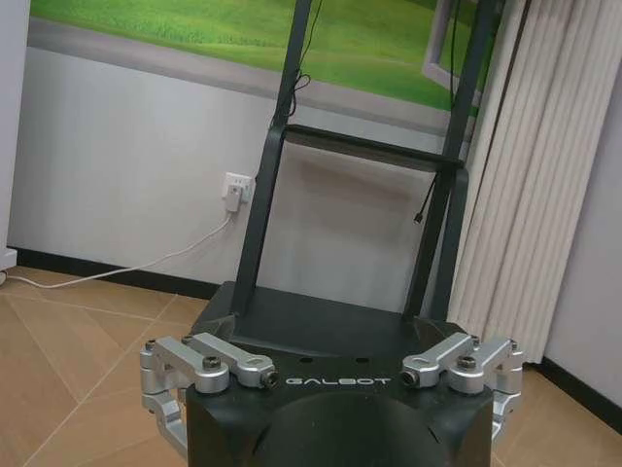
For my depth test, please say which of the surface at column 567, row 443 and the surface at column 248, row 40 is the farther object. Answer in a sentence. Measured from the camera, the farther of the surface at column 567, row 443 and the surface at column 248, row 40 is the surface at column 248, row 40.
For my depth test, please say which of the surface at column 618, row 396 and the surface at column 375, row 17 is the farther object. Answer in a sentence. Measured from the camera, the farther of the surface at column 618, row 396 and the surface at column 375, row 17 is the surface at column 375, row 17.
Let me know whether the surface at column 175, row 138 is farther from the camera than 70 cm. yes
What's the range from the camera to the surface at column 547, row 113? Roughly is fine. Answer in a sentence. The range from the camera to the surface at column 547, row 113 is 112 cm.
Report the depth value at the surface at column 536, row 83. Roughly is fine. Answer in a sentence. The distance from the camera to the surface at column 536, row 83 is 111 cm.
